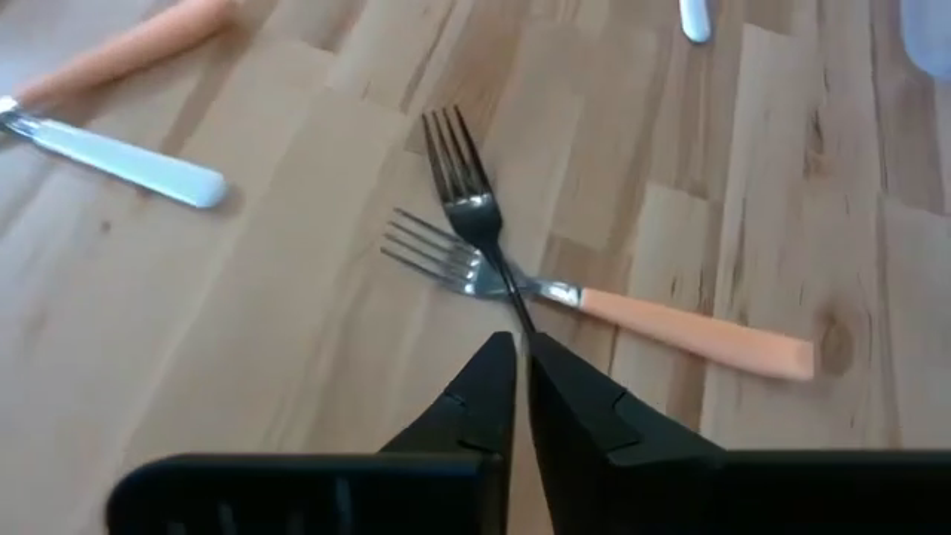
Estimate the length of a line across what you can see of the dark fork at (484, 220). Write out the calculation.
Actual span ≈ 2.4 cm
Opposite edges: (456, 231), (501, 215)
Span in pixels = √((501 − 456)² + (231 − 215)²) = 48 px
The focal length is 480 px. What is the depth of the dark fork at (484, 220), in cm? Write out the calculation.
Depth = focal length × actual span ÷ span in pixels = 480 × 2.4 ÷ 48 = 24.0 cm
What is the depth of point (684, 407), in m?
0.217
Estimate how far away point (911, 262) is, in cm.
26.2
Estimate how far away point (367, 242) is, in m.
0.225
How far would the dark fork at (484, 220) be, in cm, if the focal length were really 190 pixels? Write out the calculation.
Depth = focal length × actual span ÷ span in pixels = 190 × 2.4 ÷ 48 = 9.5 cm
